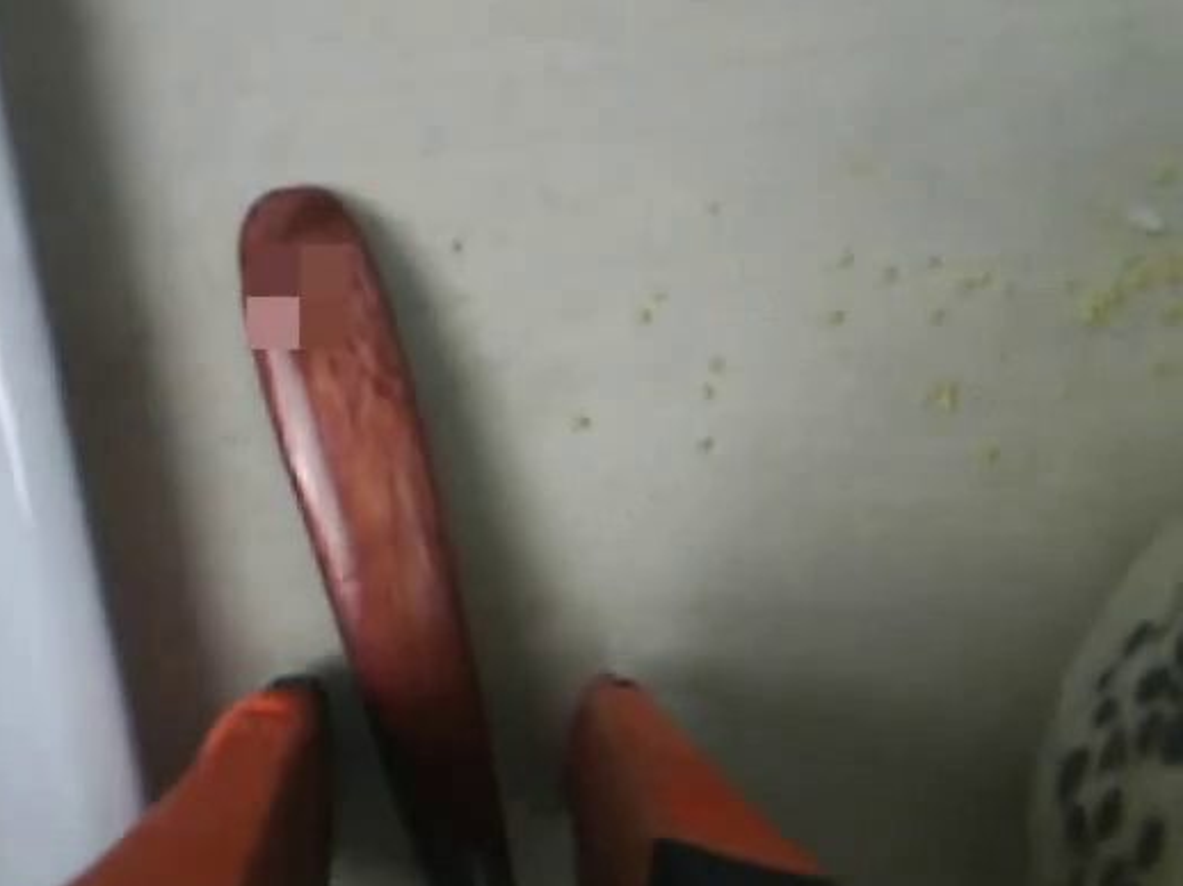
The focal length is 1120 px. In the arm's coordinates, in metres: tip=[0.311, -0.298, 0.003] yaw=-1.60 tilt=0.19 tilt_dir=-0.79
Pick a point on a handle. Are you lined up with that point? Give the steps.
Handle: at (350, 419)
Where the gripper would land: (464, 757)
Error right in the image ≈ -0.011 m
Error up in the image ≈ 0.038 m
Image right, in the arm's axes = (cos(yaw), sin(yaw)) = (cos(-1.60), sin(-1.60)) = (-0.029, -1.000)
Image up, in the arm's axes = (-sin(yaw), cos(yaw)) = (1.000, -0.029)
Move = error right × image right + error up × image up = -0.011 × (-0.029, -1.000) + 0.038 × (1.000, -0.029) = (0.038, 0.010) m
Target = tip + move = (0.311, -0.298) + (0.038, 0.010) = (0.349, -0.288) m
Length of the move = √(0.038² + 0.010²) = 0.039 m
Lined up (within 0.02 m)? 0.039 ≥ 0.02, so no
